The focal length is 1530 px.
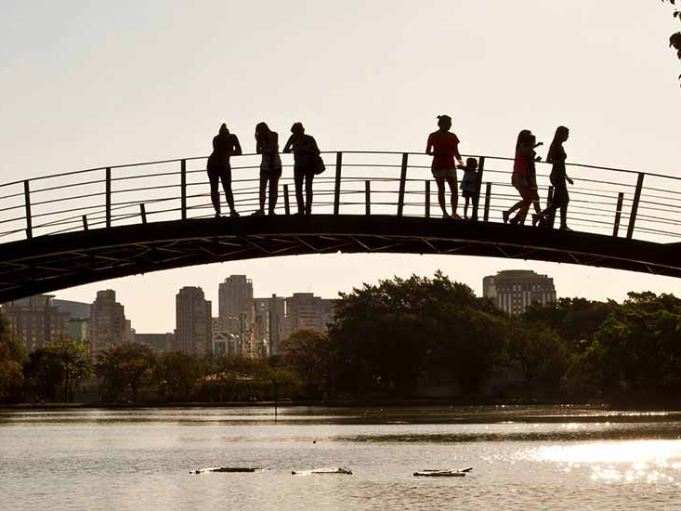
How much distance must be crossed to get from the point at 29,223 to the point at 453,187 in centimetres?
809

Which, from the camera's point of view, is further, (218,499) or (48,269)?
(218,499)

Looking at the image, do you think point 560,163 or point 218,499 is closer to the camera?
point 560,163

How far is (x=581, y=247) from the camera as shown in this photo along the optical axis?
27669 mm

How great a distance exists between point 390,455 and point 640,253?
3632 centimetres

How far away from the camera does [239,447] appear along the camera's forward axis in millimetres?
73518

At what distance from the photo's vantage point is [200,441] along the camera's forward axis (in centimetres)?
7875

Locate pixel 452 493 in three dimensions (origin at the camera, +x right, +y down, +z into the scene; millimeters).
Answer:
(3287, 6968, 44628)

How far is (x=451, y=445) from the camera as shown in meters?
69.9

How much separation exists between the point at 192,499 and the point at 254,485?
14.0ft

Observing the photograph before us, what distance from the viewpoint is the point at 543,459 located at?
2327 inches

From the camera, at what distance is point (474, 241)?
28.0 meters

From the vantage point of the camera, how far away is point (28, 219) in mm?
29021

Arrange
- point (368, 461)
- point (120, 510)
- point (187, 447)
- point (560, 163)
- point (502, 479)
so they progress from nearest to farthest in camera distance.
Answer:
1. point (560, 163)
2. point (120, 510)
3. point (502, 479)
4. point (368, 461)
5. point (187, 447)

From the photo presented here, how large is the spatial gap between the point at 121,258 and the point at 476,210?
304 inches

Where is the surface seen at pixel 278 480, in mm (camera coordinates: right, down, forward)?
(-2032, 7354, 49764)

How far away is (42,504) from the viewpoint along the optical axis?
142ft

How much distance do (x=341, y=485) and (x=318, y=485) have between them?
74cm

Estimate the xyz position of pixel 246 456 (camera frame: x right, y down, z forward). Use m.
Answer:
(-3.99, 8.56, 64.84)

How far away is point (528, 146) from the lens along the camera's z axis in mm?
27597

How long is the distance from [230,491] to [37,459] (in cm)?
2140

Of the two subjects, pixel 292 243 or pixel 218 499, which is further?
pixel 218 499

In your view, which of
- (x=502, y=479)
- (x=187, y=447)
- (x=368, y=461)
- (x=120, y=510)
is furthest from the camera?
(x=187, y=447)
